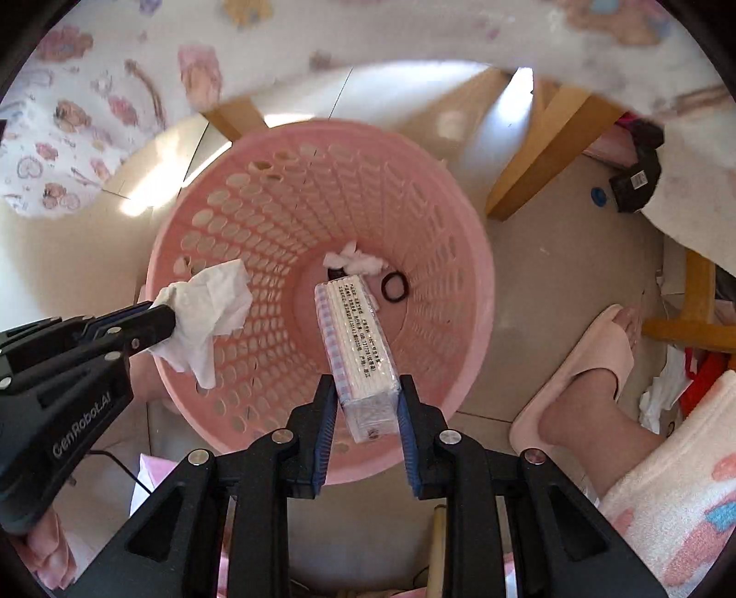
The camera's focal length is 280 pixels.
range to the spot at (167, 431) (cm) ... 41
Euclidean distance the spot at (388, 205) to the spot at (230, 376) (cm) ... 21
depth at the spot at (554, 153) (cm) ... 16
